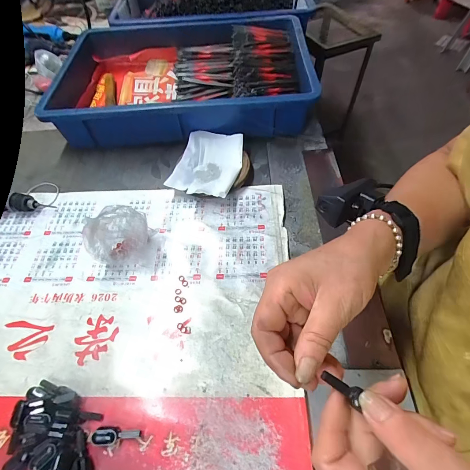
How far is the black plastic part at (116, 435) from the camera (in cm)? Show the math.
Edge pixels: (91, 436), (142, 436)
Real size ≈ 4.7 cm
Apparent size = 142 - 91 = 51 px
Focal length ≈ 290 px
Distance = focal length · real size / apparent size = 290 · 4.7 / 51 = 26.7 cm
